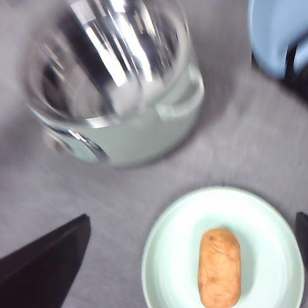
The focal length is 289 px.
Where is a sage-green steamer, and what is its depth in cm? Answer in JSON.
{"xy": [111, 84], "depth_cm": 49.9}
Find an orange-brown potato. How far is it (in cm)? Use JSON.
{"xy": [219, 267], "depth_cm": 33.5}
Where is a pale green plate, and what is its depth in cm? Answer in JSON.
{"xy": [169, 257], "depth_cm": 39.1}
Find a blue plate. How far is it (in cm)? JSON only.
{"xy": [290, 33], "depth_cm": 46.5}
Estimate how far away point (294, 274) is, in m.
0.355
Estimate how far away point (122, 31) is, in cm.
46.1
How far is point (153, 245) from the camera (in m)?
0.390
